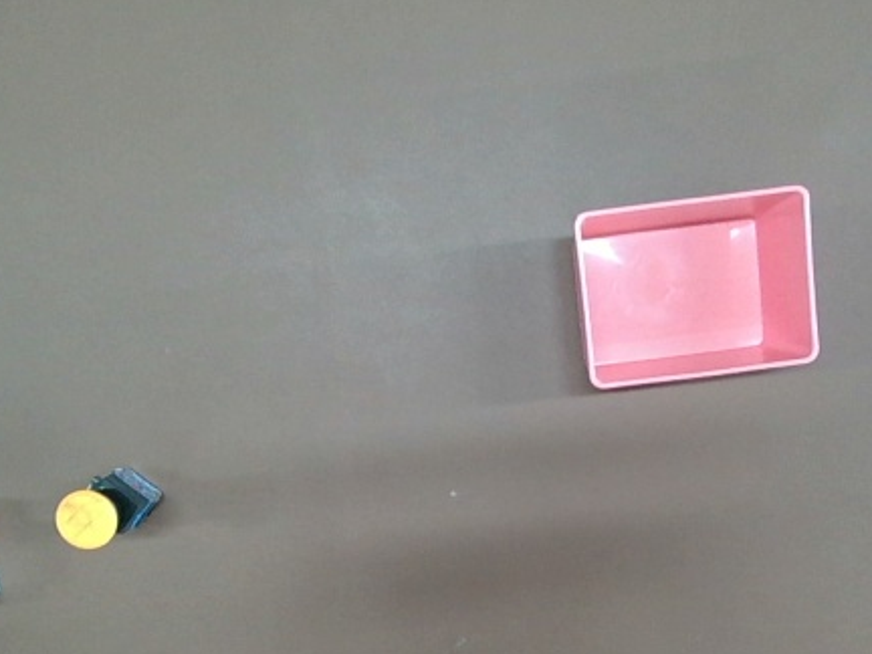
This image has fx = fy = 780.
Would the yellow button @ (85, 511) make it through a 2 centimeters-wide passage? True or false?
False.

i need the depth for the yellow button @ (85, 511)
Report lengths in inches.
19.4

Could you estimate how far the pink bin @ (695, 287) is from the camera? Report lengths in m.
0.548

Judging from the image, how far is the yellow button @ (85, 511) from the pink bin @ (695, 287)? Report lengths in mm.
434

